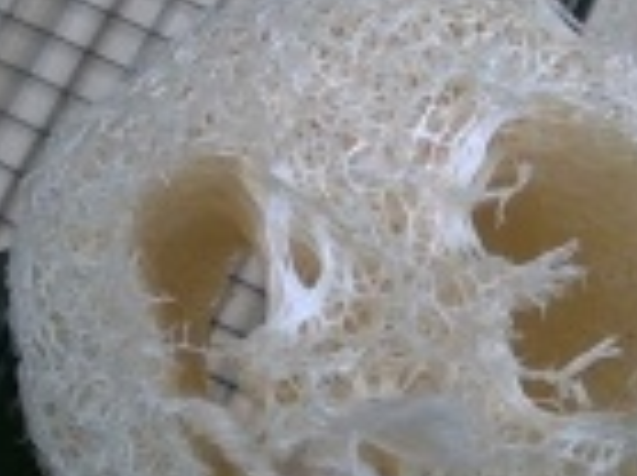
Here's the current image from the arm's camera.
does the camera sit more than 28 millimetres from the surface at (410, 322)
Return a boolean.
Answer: True
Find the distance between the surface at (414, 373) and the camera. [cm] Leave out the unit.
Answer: 6.3
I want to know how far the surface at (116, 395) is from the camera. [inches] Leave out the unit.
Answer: 2.4
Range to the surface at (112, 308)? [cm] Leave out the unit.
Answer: 6.3
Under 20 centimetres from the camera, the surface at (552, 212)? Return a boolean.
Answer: True
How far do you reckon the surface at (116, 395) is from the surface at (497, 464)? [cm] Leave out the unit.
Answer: 2.4
